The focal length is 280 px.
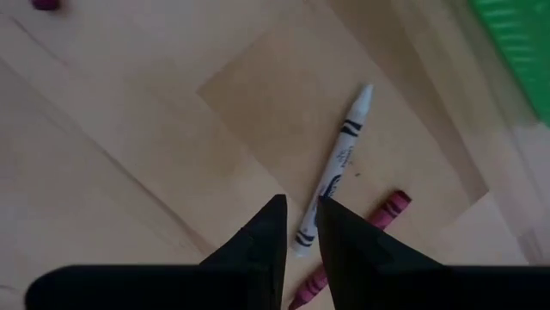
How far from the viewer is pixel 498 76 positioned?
0.481 feet

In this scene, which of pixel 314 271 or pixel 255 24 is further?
pixel 314 271

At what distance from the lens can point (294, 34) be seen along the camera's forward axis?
121mm

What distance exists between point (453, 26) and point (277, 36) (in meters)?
0.087

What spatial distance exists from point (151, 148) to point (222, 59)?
49mm

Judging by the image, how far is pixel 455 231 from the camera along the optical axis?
170 mm

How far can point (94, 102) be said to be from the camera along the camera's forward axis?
113 mm

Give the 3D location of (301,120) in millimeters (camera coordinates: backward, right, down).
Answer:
(-132, 11, -17)

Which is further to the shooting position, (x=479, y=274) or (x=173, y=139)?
(x=173, y=139)

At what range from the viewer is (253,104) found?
0.413 feet

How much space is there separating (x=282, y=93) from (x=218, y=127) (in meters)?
0.033

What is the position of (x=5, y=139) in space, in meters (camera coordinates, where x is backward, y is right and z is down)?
(-0.110, -0.108, -0.007)

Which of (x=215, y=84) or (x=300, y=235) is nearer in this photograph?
(x=215, y=84)

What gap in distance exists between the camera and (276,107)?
128mm

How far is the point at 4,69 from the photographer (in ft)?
0.343

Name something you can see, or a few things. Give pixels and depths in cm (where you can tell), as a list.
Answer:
- white crayon [335, 169]: 13.8 cm
- pink crayon [378, 220]

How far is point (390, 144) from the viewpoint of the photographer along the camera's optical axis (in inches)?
5.70

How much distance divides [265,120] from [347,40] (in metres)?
0.052
